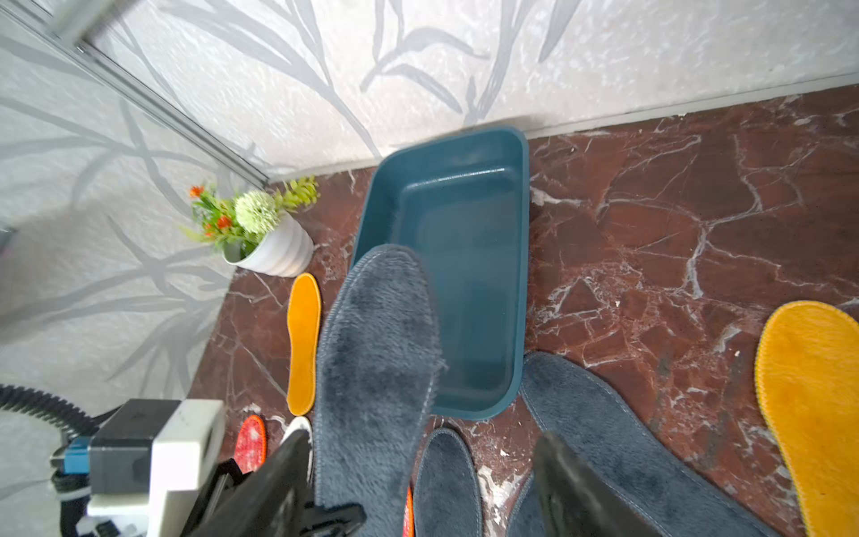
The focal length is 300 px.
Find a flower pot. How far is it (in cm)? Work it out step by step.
Location: (282, 256)
Edges: (247, 268), (308, 235)
Apparent size = sqrt((308 - 247)**2 + (268 - 235)**2) = 69 px
Actual size ~ 12.0 cm
Depth = focal length * actual size / apparent size = 300 * 12.0 / 69 = 52.2 cm
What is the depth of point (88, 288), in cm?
56.6
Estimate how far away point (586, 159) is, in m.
0.417
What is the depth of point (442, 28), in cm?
39.3
